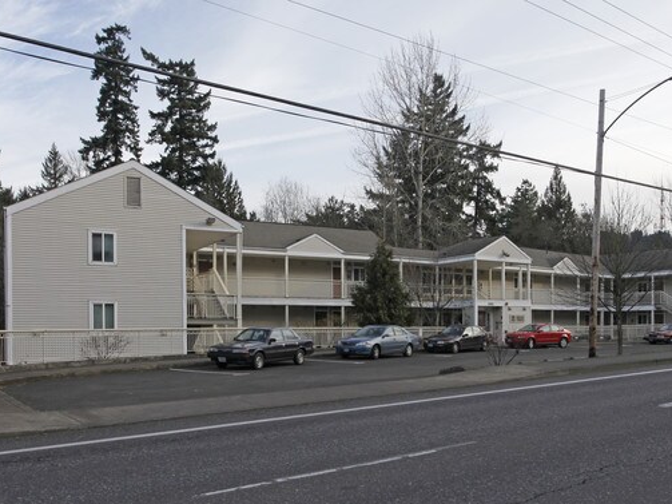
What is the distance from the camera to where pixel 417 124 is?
57386mm

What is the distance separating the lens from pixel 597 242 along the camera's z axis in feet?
76.5

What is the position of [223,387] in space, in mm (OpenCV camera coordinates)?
(-2900, 3494, 18560)

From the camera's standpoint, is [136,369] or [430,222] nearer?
[136,369]

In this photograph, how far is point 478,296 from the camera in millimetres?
45374

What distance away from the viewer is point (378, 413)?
41.3 ft

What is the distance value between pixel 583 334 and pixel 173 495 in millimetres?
48407

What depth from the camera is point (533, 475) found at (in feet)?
24.4

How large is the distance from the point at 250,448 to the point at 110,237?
70.3 feet

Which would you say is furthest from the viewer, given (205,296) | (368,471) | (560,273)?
(560,273)

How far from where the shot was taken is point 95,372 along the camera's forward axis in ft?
74.3

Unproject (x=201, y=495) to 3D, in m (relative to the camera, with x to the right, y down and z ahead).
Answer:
(-1.31, 2.36, 6.97)

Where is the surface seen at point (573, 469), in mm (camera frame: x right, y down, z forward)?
(2584, 2366, 7646)

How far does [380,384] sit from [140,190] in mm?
16458

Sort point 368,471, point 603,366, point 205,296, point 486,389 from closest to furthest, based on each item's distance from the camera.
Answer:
point 368,471
point 486,389
point 603,366
point 205,296

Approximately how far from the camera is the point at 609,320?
58433 millimetres

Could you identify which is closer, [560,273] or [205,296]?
[205,296]

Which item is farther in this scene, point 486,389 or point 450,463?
point 486,389

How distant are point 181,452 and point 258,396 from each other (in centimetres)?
626

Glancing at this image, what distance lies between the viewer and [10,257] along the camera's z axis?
87.7ft

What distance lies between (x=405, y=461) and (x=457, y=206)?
58.1 m

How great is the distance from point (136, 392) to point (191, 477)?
34.1ft

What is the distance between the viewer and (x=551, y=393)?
14763 millimetres
